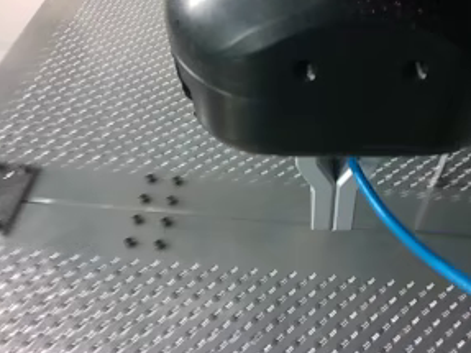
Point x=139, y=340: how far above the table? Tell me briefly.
It's 0.0 centimeters up.
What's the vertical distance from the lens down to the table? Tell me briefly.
The camera is at 43.6 centimeters.
